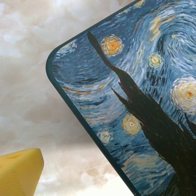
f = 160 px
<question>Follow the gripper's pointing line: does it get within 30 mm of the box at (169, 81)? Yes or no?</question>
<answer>No.</answer>
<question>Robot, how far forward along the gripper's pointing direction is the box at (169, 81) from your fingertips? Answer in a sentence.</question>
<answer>Projected onto the approach axis, the distance from the fingertips to the box at (169, 81) comes to 24 mm.</answer>
